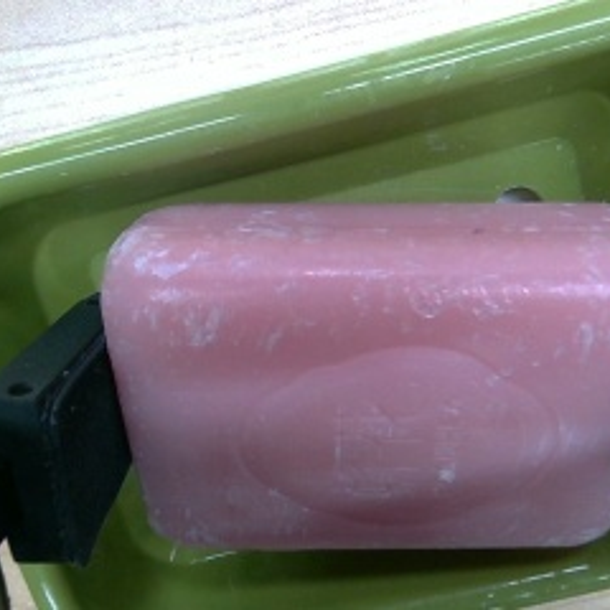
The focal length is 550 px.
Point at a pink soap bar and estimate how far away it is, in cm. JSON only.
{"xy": [395, 364], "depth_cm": 7.0}
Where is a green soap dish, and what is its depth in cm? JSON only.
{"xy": [590, 100], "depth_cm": 9.6}
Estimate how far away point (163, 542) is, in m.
0.113
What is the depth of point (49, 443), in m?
0.065
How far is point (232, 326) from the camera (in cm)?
6.9
